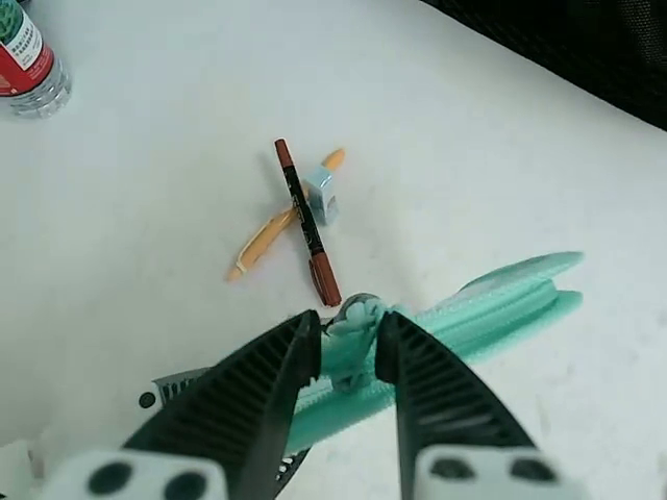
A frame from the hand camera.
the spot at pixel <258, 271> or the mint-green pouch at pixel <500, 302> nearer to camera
the mint-green pouch at pixel <500, 302>

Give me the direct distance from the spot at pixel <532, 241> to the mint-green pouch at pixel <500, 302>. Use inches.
8 in

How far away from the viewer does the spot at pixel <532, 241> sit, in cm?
36 cm

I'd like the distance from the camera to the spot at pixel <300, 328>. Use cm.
13 cm

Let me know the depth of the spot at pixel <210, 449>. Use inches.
3 in

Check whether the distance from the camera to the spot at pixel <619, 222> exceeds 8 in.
yes

